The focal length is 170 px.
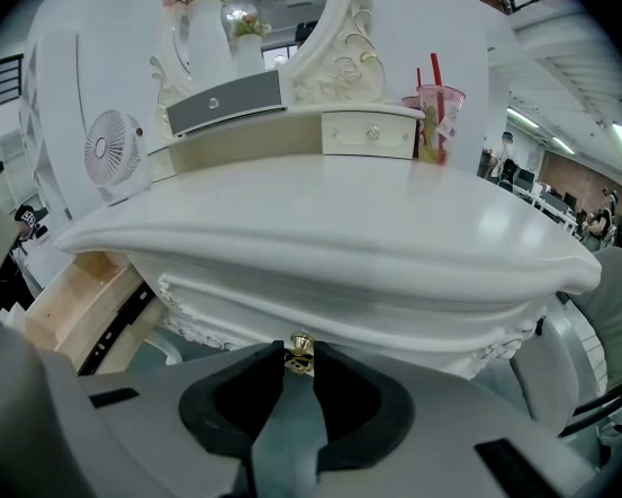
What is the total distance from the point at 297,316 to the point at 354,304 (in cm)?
3.8

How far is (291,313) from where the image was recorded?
10.6 centimetres

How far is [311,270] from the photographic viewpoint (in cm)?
6.3

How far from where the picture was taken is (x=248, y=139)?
0.335 metres

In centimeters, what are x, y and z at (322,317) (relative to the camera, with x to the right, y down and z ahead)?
(0.8, 4.3, 10.3)

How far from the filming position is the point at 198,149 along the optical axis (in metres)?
0.336

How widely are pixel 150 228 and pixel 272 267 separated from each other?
0.100 m

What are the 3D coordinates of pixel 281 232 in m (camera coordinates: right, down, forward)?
(-0.012, -0.007, 0.069)

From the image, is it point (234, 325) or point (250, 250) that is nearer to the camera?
point (250, 250)

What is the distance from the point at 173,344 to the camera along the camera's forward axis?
54.8 centimetres

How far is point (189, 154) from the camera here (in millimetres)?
347

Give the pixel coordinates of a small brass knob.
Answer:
(299, 350)

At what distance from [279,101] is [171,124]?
0.761 ft

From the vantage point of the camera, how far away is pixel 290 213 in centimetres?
8.5

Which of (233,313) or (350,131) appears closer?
(233,313)

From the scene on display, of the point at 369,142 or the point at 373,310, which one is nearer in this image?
the point at 373,310

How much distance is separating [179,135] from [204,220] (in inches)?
14.47

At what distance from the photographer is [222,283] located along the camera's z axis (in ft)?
0.379
